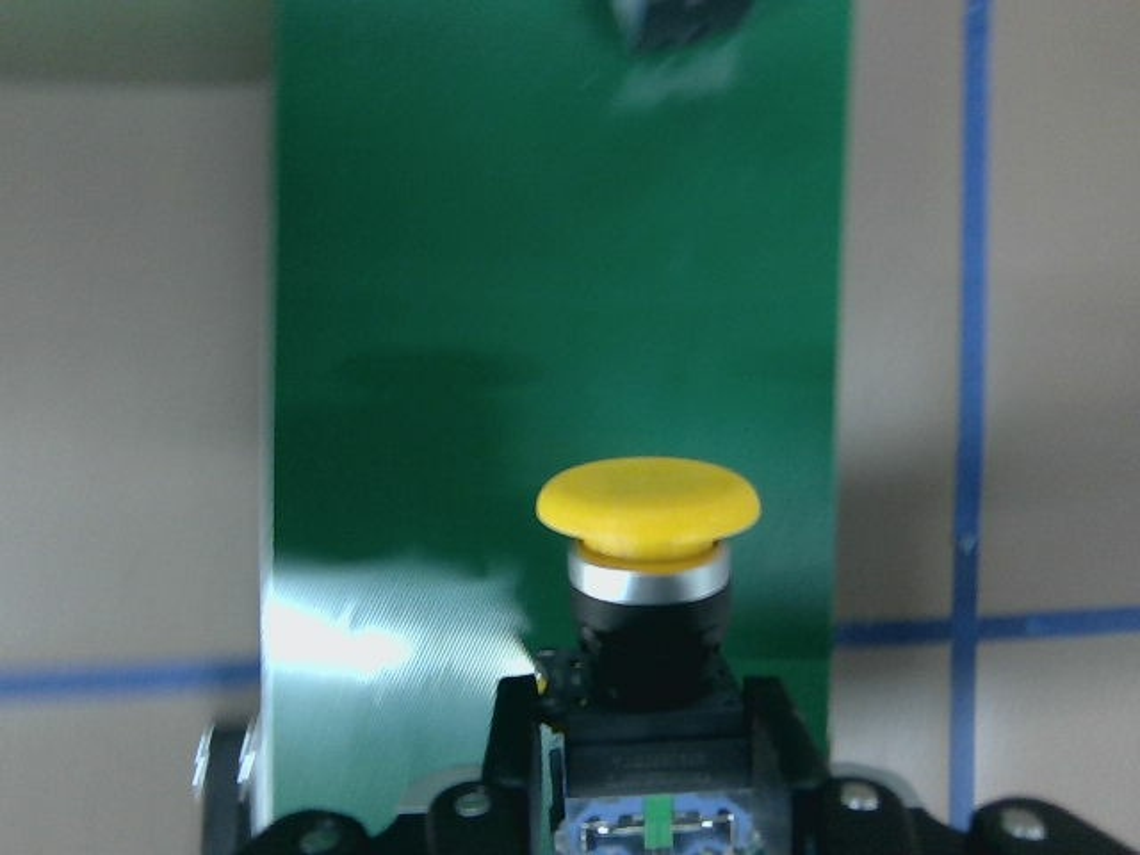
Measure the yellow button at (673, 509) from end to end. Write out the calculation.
Real size ≈ 3.9 cm
Edges: (537, 509), (759, 509)
Apparent size = 759 - 537 = 222 px
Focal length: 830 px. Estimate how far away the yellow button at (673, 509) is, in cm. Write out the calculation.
Depth = focal length · real size / apparent size = 830 · 3.9 / 222 = 14.6 cm
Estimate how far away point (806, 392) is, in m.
0.218
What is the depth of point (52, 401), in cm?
27.8
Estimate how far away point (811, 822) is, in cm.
11.0
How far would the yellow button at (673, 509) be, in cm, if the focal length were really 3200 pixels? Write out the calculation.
Depth = focal length · real size / apparent size = 3200 · 3.9 / 222 = 56.2 cm
